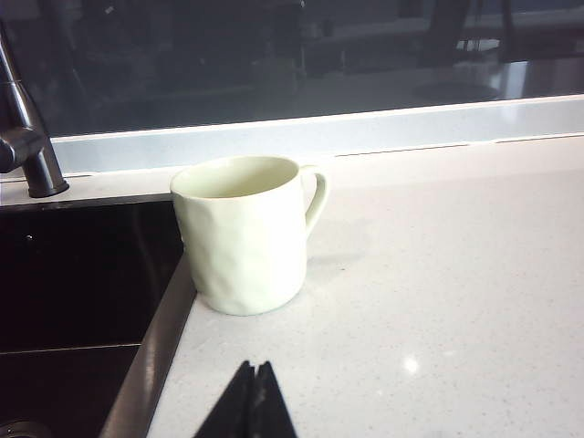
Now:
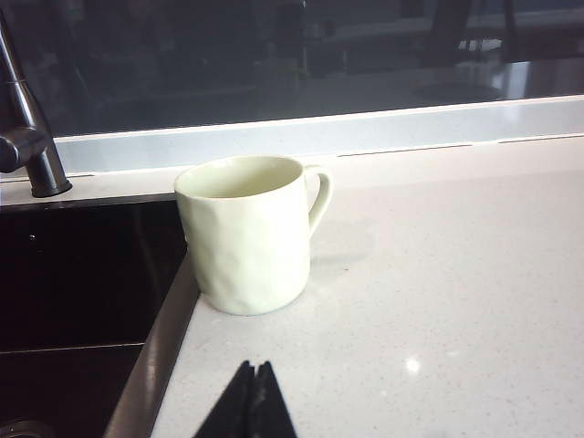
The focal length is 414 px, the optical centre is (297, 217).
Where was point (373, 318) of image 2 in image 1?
[370, 317]
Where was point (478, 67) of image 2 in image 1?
[476, 66]
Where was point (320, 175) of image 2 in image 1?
[317, 175]
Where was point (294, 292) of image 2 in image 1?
[291, 292]
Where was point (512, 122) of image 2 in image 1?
[509, 122]
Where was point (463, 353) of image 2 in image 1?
[459, 353]
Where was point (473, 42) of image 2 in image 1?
[470, 42]
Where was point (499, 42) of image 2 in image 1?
[497, 42]
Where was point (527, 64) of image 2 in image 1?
[525, 64]
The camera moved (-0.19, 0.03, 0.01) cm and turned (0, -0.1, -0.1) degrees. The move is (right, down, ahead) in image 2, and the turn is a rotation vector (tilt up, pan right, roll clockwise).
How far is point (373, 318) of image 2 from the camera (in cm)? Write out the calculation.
Same point in image 1: (370, 317)
Lens distortion: small
With the camera's turn undone = (370, 317) rotated by (0, 0.1, 0.1) degrees = (371, 317)
Parallax in x = 371 - 373 = -2 px, too small to triangulate
Depth: about 28.0 cm
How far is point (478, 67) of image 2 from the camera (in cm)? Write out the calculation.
Same point in image 1: (476, 66)
Lens distortion: small
With the camera's turn undone = (476, 66) rotated by (0, 0.1, 0.1) degrees = (477, 66)
Parallax in x = 477 - 478 = -1 px, too small to triangulate
Depth: about 57.3 cm
